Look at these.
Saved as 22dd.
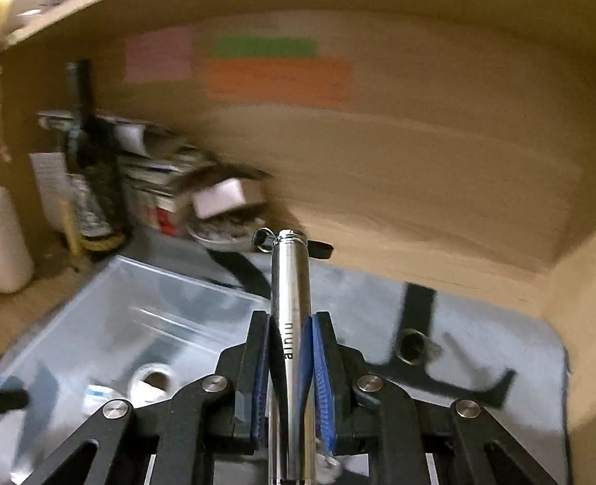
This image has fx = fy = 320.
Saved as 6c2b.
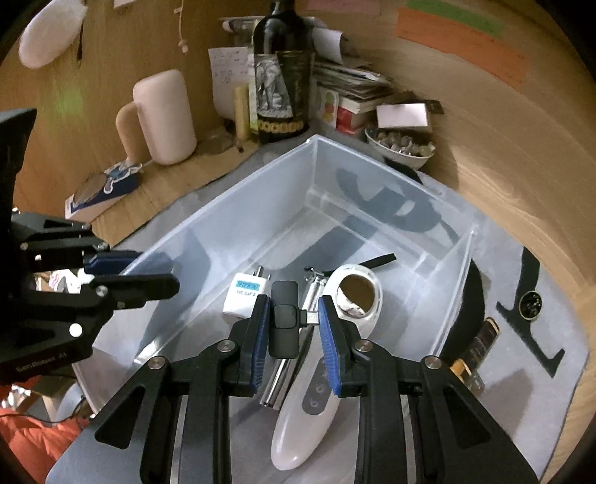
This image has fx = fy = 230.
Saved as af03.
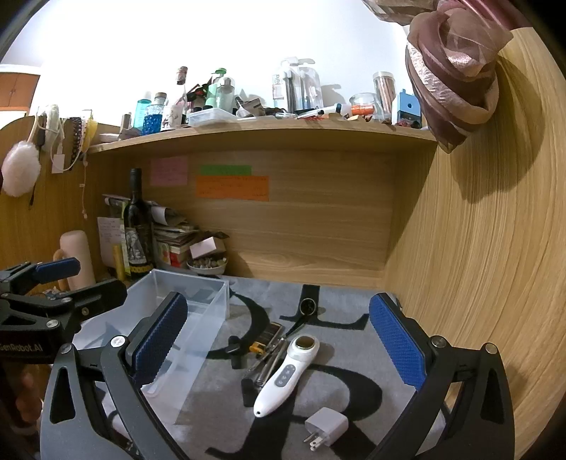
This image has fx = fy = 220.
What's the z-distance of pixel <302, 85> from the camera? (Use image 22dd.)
Somewhere near 369 millimeters.

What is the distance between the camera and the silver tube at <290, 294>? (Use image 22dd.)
Around 118 millimeters.

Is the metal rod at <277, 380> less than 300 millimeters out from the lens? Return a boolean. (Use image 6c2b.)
true

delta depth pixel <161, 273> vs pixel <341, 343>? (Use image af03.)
Looks like 57 millimeters.

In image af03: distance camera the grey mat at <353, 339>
330 millimeters.

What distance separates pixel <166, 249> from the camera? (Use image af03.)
Roughly 506 millimeters from the viewpoint.

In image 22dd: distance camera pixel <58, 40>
It's 291 millimeters away.

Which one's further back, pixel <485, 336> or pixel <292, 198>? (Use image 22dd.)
My answer is pixel <292, 198>.

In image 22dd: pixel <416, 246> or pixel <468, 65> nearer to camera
pixel <468, 65>

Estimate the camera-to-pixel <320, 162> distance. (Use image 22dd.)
Close to 412 millimeters.

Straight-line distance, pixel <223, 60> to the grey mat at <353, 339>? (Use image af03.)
The distance is about 789 millimeters.

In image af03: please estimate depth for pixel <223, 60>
I'd estimate 493 millimeters.

